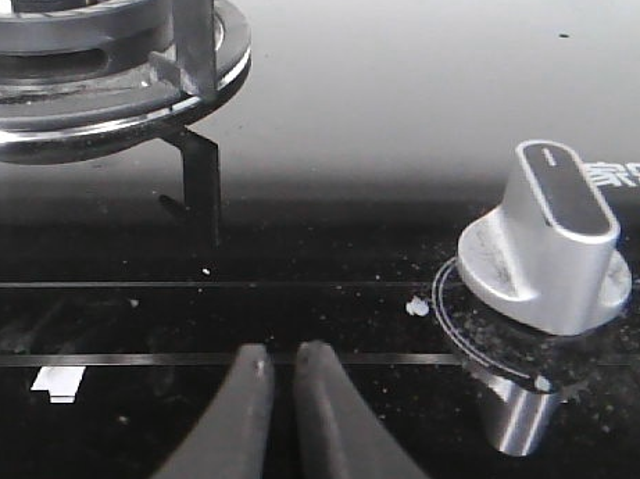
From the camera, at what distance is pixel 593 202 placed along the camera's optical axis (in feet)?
0.53

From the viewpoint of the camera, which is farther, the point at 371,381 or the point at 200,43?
the point at 200,43

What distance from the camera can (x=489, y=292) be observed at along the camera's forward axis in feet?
0.57

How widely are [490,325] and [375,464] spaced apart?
0.11m

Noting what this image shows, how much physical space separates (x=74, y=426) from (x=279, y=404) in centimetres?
4.7

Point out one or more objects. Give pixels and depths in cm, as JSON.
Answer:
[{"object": "knob", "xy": [549, 243], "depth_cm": 15.8}]

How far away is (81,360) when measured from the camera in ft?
0.57

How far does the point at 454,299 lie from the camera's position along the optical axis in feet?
0.63

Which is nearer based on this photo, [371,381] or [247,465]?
[247,465]

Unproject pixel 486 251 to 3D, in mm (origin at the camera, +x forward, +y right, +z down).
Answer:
(181, 43, 3)

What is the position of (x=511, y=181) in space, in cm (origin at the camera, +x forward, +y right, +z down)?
(18.1, 5.0, -1.5)

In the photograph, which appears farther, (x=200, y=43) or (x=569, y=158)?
(x=200, y=43)

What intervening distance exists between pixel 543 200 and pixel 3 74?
0.21m

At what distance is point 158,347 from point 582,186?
0.11 m

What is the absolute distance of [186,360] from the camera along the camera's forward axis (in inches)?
6.79

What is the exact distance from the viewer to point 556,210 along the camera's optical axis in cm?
15.9

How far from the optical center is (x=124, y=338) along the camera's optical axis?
0.18m

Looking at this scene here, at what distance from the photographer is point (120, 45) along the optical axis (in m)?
0.27
